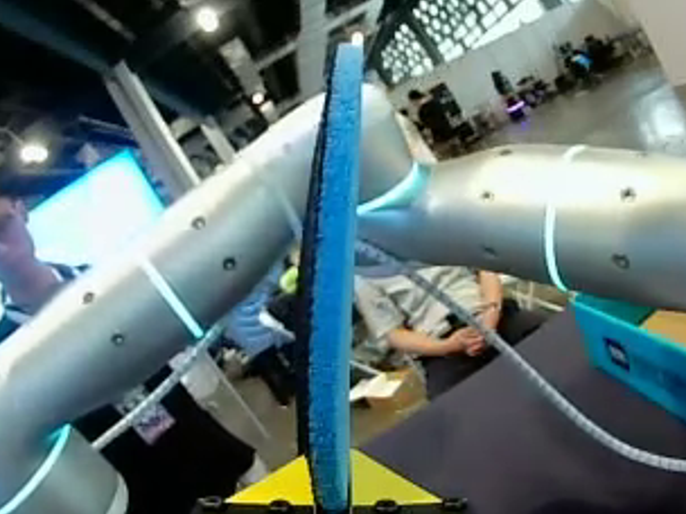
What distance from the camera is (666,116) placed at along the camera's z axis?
4193mm

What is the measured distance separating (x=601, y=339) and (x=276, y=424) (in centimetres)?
295.0

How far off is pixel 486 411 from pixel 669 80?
6415mm

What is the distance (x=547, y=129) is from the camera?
633.4cm

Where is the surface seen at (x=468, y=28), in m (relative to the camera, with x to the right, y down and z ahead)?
(2.195, -4.037, 7.469)

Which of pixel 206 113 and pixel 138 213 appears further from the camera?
pixel 206 113

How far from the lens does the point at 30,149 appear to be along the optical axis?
578.5cm

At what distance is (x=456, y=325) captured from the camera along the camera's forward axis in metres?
1.534

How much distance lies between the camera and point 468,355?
145.8 centimetres

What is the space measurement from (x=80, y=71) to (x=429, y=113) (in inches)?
217.53

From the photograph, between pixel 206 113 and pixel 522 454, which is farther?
pixel 206 113

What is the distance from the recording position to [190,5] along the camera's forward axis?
619.1 centimetres

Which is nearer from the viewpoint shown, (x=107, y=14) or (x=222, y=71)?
(x=107, y=14)

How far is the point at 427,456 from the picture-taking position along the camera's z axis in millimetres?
808

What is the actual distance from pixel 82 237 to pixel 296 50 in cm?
717.0

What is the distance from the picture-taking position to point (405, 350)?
5.360ft

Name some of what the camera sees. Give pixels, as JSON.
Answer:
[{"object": "insole", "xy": [332, 291]}]

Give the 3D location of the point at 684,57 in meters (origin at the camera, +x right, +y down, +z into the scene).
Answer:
(4.213, -2.524, 4.373)
